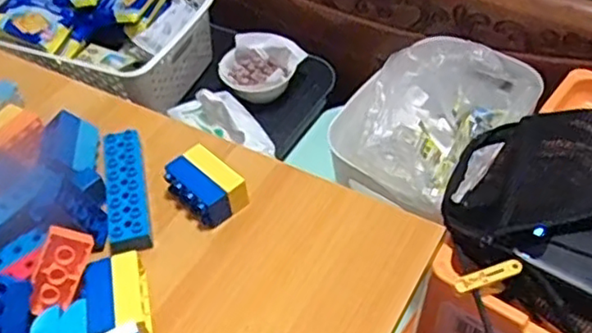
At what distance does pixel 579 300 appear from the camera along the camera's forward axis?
0.514 m

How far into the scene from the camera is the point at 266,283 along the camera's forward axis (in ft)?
1.725

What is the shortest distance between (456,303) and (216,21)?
69.3 centimetres

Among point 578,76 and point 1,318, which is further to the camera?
point 578,76

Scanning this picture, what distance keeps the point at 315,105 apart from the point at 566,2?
0.388 m

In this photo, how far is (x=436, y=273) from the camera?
53.9 cm

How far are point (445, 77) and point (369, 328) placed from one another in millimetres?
380

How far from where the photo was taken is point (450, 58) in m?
0.783

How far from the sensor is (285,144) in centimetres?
101.4

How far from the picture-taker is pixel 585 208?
21.82 inches

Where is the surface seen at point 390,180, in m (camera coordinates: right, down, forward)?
(0.095, 0.014, 0.643)

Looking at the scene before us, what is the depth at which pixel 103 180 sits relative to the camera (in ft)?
1.893

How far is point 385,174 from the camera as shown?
0.643 meters

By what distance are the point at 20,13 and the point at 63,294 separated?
1.810 feet

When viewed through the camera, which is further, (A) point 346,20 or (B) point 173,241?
(A) point 346,20

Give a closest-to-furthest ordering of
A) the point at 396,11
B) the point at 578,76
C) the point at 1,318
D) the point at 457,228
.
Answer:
the point at 1,318 < the point at 457,228 < the point at 578,76 < the point at 396,11

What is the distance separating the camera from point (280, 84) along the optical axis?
36.54 inches

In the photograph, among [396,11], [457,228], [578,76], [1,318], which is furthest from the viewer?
[396,11]

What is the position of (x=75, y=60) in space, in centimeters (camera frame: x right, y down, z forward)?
(-29.1, -14.1, 87.6)

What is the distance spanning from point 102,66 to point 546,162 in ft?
1.898

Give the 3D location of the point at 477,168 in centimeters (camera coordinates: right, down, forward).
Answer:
(18.8, 0.2, 65.7)

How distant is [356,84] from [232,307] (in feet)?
1.921

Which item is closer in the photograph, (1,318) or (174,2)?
(1,318)
